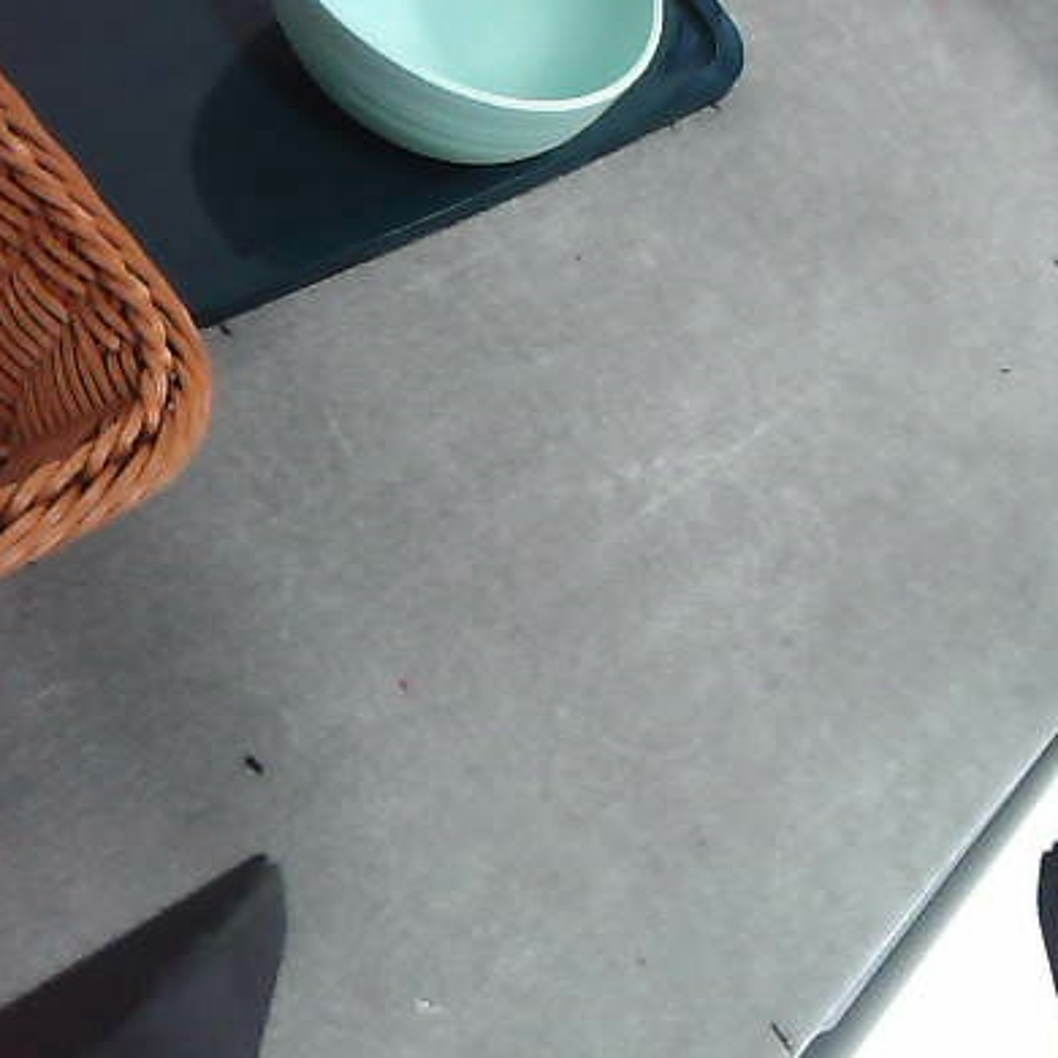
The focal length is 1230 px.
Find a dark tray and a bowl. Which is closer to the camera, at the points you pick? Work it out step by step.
Dark tray: pixel (142, 42), depth ≈ 35.9 cm
Bowl: pixel (473, 50), depth ≈ 40.8 cm
Comparison: 35.9 < 40.8
Answer: dark tray
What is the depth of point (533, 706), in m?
0.34
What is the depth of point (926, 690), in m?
0.41
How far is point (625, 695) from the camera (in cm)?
35.5
